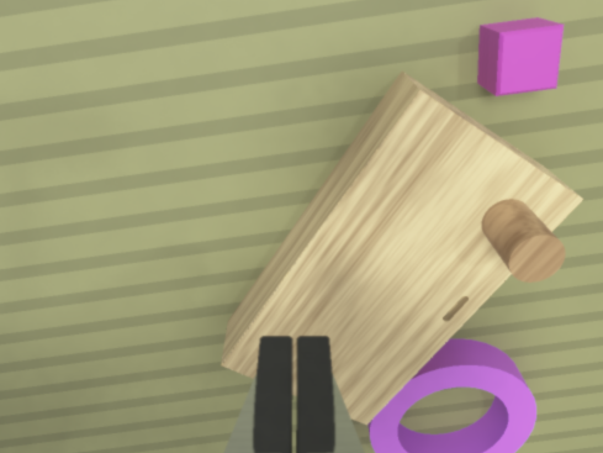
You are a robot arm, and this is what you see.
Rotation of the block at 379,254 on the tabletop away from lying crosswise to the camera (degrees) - 58 deg
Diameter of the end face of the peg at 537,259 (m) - 0.025 metres
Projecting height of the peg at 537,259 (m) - 0.034 metres
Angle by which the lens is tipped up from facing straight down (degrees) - 30 deg
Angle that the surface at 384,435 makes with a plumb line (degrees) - 90 deg
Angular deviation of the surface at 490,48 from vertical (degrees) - 0 deg
